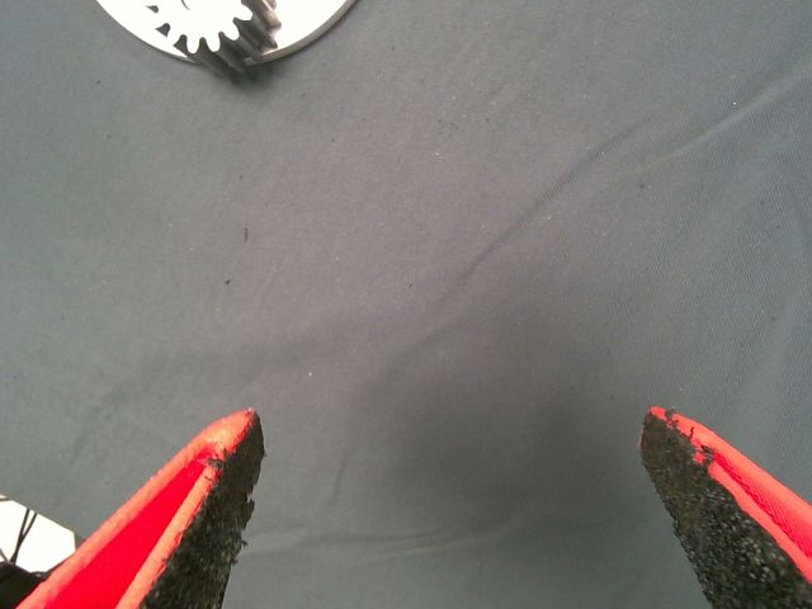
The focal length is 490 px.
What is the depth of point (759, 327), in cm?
20.7
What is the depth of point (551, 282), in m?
0.210
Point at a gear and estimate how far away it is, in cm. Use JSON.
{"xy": [223, 34], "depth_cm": 18.1}
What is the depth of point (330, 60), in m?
0.202
